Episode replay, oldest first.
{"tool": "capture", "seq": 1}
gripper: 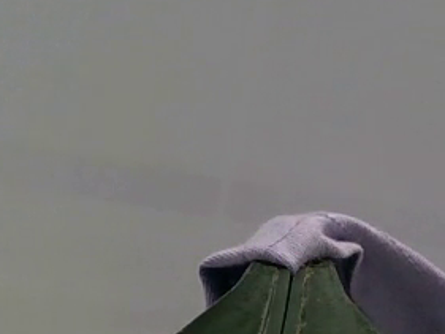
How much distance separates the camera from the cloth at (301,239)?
135 mm
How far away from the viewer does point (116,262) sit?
780 mm
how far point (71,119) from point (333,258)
644 mm
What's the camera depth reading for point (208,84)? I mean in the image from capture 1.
744 mm
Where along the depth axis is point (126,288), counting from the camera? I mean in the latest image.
787 mm
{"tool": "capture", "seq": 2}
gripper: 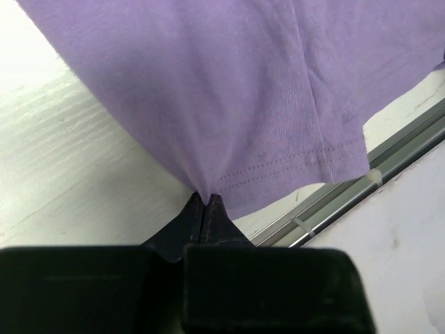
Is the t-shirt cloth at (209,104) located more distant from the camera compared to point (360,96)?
nope
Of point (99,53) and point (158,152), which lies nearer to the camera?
point (99,53)
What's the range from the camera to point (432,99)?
191 mm
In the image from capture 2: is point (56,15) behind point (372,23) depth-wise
nope
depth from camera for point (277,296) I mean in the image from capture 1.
105 mm
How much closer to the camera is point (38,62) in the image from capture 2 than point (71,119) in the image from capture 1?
643 mm
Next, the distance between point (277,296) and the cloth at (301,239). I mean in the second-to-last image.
32 mm
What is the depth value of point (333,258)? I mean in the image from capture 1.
132 mm
